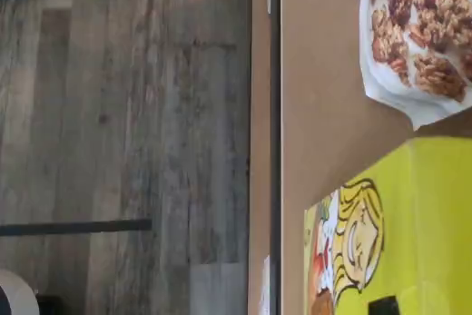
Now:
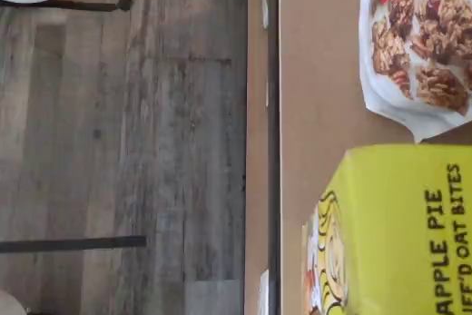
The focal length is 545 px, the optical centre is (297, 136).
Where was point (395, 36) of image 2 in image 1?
[394, 25]
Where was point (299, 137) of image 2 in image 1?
[299, 124]
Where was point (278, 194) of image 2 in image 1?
[279, 179]
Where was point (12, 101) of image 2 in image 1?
[18, 86]
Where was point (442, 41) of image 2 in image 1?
[439, 30]
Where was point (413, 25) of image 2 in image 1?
[411, 14]
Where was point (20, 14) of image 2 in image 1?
out of view
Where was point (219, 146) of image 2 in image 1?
[223, 132]
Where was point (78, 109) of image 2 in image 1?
[84, 94]
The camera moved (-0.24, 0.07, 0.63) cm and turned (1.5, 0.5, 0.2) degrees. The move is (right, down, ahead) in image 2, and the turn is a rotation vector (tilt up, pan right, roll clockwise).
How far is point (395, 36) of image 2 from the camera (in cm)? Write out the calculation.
In image 1: (394, 25)
Lens distortion: small
Without the rotation = (394, 25) rotated by (-1.5, -0.5, -0.2) degrees = (388, 40)
Shift in x = 388 - 395 = -7 px, too small to triangulate
Depth by eye ≈ 26.1 cm
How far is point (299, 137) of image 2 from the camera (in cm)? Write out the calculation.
In image 1: (299, 124)
Lens distortion: small
Without the rotation = (299, 124) rotated by (-1.5, -0.5, -0.2) degrees = (294, 138)
Shift in x = 294 - 299 = -5 px, too small to triangulate
Depth by eye ≈ 29.5 cm
